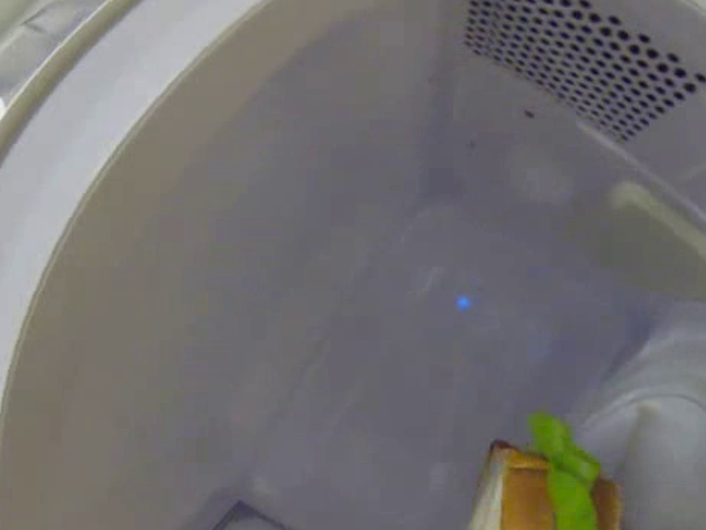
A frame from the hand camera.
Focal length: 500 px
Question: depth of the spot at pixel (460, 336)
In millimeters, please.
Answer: 328

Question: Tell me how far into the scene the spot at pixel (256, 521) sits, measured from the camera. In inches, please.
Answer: 12.3

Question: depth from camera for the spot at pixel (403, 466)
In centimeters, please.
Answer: 31.8

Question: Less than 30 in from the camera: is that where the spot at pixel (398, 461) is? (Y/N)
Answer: Y

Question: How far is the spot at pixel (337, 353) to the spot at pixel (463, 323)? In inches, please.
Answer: 3.6

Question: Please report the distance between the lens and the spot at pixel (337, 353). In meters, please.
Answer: 0.343

